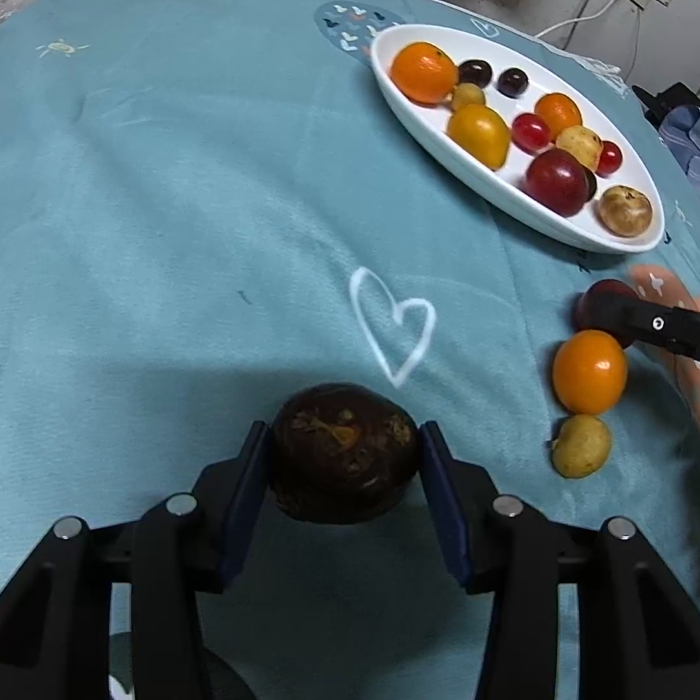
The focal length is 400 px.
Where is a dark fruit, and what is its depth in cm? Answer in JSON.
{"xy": [344, 453], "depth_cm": 10.4}
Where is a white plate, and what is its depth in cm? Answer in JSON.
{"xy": [427, 124], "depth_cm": 17.9}
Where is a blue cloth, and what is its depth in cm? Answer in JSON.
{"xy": [162, 173], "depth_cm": 16.6}
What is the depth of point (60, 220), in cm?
14.2
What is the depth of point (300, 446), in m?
0.106
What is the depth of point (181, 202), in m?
0.161
